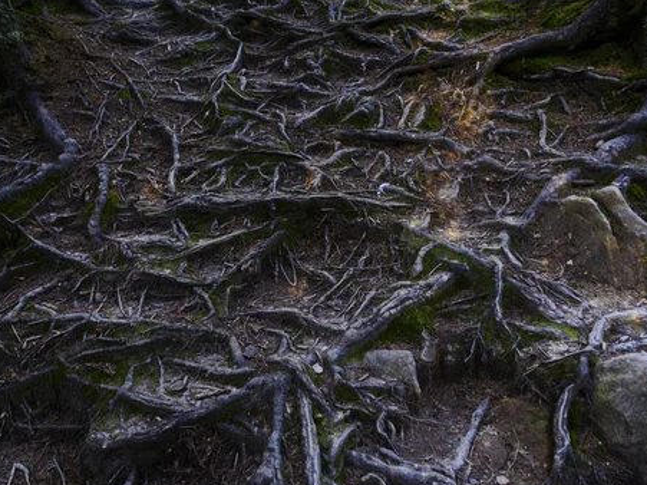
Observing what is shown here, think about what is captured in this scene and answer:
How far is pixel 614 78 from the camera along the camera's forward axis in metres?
6.16

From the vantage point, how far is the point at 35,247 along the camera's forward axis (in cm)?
489

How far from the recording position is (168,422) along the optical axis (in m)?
3.40

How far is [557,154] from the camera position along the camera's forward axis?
18.1 feet

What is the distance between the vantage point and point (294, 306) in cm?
437

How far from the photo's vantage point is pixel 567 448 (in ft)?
10.5

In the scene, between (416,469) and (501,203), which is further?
(501,203)

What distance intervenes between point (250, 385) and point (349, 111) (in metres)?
4.09

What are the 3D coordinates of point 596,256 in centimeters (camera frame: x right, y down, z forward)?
(215, 11, 448)

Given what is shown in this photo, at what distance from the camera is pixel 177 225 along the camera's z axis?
511 centimetres

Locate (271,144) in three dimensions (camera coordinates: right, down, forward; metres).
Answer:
(-0.55, -1.04, 6.08)

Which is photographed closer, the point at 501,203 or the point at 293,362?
the point at 293,362

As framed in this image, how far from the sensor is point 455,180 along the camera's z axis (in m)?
5.53

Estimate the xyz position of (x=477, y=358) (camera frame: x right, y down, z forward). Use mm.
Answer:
(1079, 812, 3973)

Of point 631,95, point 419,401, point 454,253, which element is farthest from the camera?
point 631,95

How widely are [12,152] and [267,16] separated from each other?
462cm

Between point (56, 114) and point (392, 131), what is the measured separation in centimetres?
380

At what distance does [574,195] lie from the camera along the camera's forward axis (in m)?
4.81

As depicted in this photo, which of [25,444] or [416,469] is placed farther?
[25,444]

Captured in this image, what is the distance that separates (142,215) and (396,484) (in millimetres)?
3335

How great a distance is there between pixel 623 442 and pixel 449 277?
1591 millimetres

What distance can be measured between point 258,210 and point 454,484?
2.90 metres

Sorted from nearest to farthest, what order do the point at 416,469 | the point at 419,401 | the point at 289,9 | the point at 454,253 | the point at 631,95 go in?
the point at 416,469
the point at 419,401
the point at 454,253
the point at 631,95
the point at 289,9
